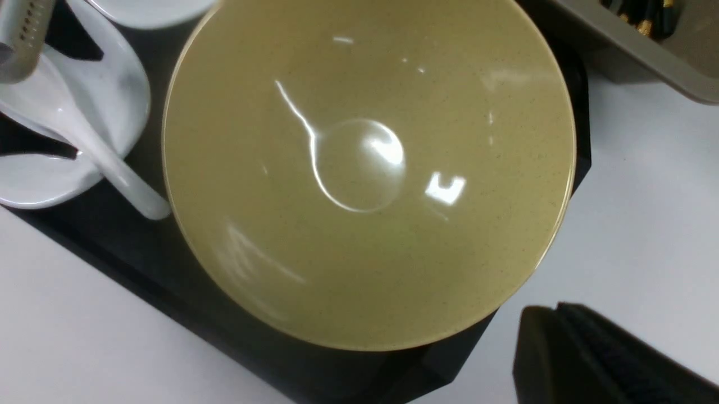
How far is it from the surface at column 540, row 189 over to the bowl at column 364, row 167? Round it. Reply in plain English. Between the surface at column 540, row 189 and the bowl at column 364, row 167, the distance is 0.12 metres.
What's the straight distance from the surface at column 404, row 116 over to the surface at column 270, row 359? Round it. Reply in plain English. Going straight from the surface at column 404, row 116 to the surface at column 270, row 359 covers 0.19 metres.
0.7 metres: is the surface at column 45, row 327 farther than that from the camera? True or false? False
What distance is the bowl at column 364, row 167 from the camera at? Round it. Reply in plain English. In this image, the depth of the bowl at column 364, row 167 is roughly 0.35 metres.
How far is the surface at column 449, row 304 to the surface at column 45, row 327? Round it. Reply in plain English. The estimated distance from the surface at column 45, row 327 to the surface at column 449, row 304 is 0.27 metres.
